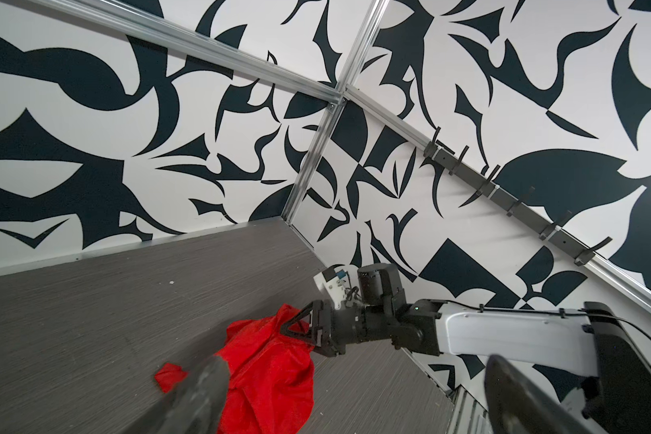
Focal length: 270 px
Compared with the fingertips, the red cloth at pixel x=268, y=407 sits off to the side by 13 centimeters to the left.
In the pointing direction, the distance still to close between the jaws and the red cloth at pixel x=268, y=407 is 20 centimeters.
In the gripper's camera frame, the direction toward the red cloth at pixel x=268, y=407 is down.
